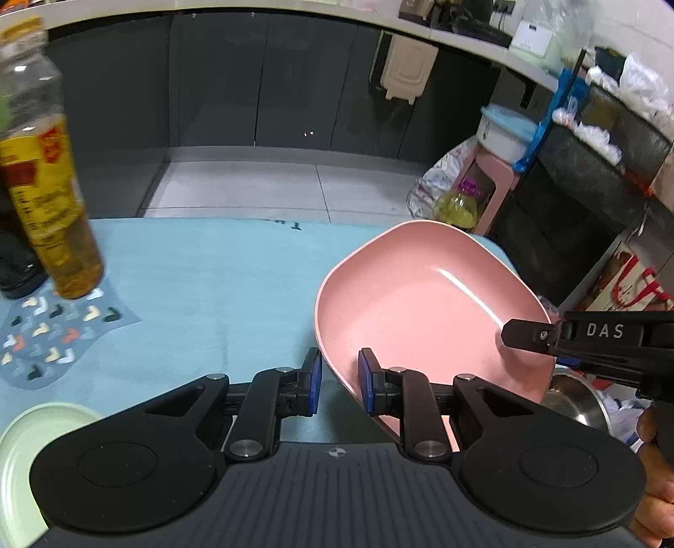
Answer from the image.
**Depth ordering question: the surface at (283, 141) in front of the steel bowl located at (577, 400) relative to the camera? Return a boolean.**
False

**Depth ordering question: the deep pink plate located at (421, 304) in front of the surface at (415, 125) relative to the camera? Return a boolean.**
True

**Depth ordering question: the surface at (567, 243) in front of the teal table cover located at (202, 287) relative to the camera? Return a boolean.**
False

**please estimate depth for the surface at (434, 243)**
Somewhere near 21.1 centimeters.

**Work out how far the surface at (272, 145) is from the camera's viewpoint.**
126.6 centimeters or so.

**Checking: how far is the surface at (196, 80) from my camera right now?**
The surface at (196, 80) sits about 95.9 centimeters away.

